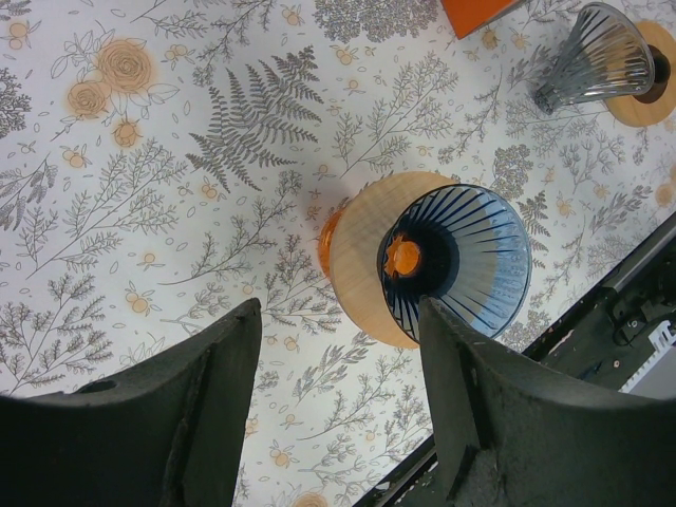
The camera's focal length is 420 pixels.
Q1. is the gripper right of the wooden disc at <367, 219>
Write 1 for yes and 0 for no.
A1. 0

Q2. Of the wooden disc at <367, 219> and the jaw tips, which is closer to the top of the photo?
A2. The wooden disc at <367, 219> is closer to the top edge than the jaw tips.

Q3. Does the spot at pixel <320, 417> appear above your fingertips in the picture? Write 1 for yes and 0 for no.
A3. 0.

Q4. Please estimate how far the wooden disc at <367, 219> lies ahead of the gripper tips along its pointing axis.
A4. Counting only the direction the gripper points, the wooden disc at <367, 219> is ahead of the jaw tips by 0.108 metres.

